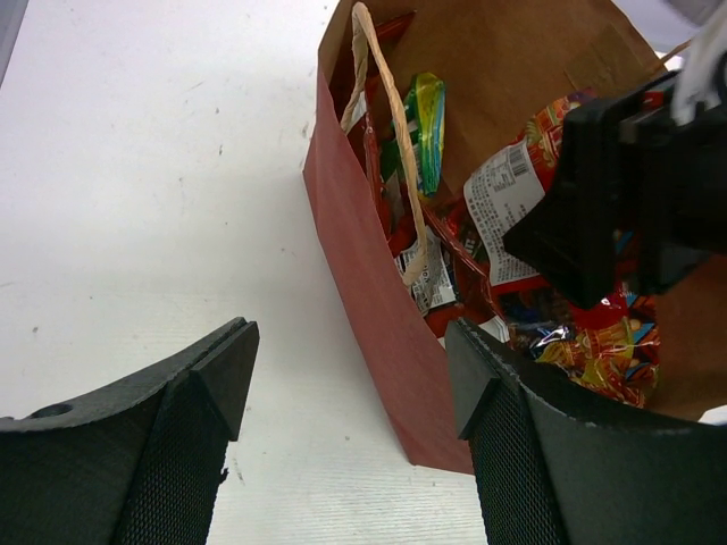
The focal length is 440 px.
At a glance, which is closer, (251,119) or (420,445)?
(420,445)

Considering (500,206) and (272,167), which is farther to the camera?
(272,167)

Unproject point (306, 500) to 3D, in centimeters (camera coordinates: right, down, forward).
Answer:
(-5.6, 19.4, 38.1)

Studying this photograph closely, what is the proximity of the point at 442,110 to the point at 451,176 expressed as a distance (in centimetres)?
7.3

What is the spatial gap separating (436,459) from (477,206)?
0.647 ft

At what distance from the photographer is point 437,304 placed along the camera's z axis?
0.852ft

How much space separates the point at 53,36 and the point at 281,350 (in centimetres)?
40.3

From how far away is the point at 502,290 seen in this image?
0.31m

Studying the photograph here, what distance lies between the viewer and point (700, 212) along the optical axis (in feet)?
0.57

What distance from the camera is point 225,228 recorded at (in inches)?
17.11

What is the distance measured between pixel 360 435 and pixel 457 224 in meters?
0.21

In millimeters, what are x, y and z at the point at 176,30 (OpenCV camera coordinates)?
(-217, -274, 488)

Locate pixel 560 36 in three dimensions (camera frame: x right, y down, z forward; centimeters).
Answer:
(12.7, -16.0, 29.3)

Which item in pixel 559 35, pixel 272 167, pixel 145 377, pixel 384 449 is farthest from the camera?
pixel 272 167

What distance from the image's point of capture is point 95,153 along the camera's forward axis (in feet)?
1.41

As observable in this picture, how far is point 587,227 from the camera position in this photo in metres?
0.20

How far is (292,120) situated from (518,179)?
28.5 centimetres

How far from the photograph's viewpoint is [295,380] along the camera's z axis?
407mm

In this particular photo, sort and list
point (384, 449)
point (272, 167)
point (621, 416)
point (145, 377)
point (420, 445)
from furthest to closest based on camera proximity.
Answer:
point (272, 167) → point (384, 449) → point (420, 445) → point (145, 377) → point (621, 416)

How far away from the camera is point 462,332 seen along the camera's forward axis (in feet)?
0.43

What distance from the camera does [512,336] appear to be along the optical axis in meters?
0.31

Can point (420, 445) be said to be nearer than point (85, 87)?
Yes

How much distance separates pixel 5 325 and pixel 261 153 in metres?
0.28
